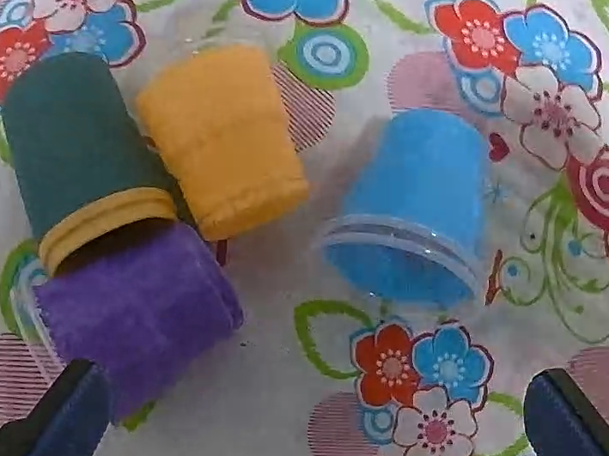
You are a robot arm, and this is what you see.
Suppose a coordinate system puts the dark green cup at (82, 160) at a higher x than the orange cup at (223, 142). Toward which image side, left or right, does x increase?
Left
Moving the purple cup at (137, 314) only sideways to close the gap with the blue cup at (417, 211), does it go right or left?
Right
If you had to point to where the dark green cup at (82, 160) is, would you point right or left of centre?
Left
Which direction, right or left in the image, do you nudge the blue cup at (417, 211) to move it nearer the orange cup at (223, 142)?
Left
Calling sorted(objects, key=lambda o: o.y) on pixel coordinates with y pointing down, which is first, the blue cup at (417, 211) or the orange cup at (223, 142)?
The orange cup
